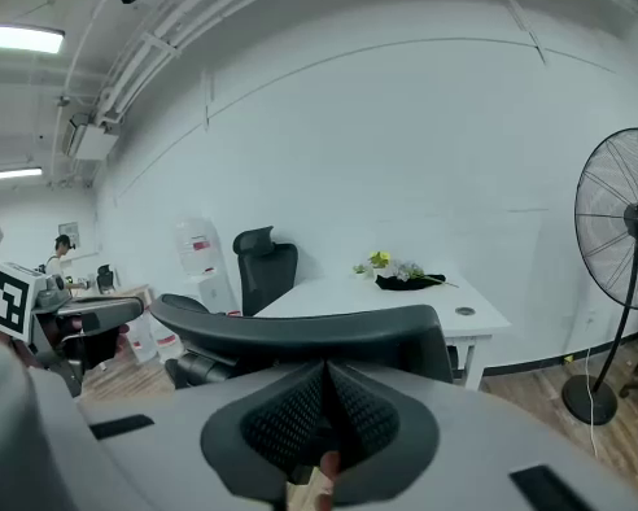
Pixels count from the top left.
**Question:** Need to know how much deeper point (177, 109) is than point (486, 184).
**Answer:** 0.781 m

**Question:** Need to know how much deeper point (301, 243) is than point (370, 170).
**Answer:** 0.246 m

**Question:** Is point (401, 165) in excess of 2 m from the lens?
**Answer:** no

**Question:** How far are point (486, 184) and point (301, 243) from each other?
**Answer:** 1.215 m

